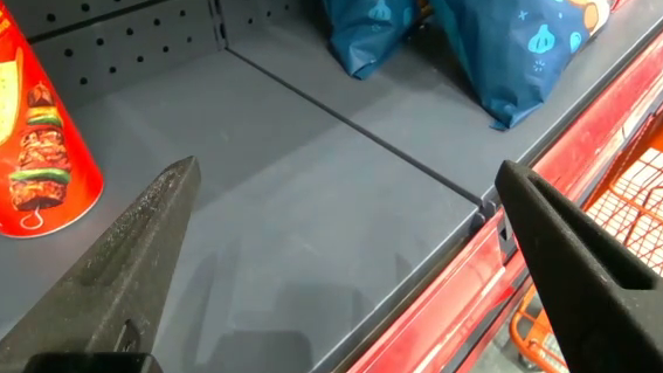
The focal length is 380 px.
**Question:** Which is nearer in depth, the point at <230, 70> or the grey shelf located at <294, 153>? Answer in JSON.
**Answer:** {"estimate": "grey shelf located at <294, 153>"}

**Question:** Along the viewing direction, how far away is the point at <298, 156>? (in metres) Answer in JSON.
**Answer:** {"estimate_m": 0.254}

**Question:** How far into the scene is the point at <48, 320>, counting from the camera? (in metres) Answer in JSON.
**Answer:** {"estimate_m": 0.067}

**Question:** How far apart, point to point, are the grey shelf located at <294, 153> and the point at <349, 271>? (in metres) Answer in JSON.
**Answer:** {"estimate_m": 0.095}

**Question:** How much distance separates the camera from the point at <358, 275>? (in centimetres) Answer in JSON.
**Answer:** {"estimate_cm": 19.3}

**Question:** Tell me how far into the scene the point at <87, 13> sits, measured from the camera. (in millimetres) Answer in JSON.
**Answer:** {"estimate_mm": 292}

